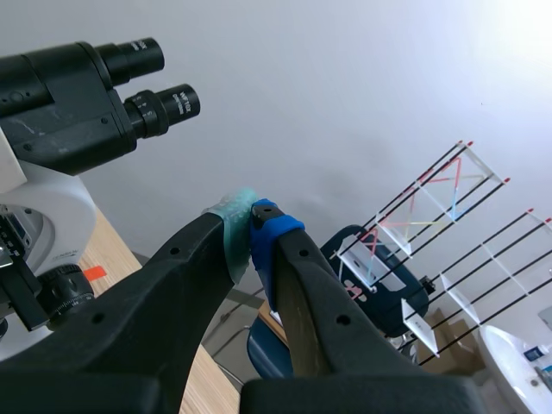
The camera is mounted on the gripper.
Is the gap between the camera and the point at (354, 335) smaller than 5 cm? Reply YES or NO. -> NO
Work out whether the point at (235, 201) or the point at (475, 123) is the more distant one. -> Of the point at (235, 201) and the point at (475, 123), the one sitting further away is the point at (475, 123).
How distant is the point at (340, 102) from the point at (292, 33)? (in centimeters) -> The distance of the point at (292, 33) from the point at (340, 102) is about 28.1 cm.
What is the depth value of the point at (454, 242)? (in centimeters) -> The camera depth at the point at (454, 242) is 160.5 cm.
Find out if the point at (340, 102) is farther than 60 cm from the camera
Reply YES or NO. -> YES
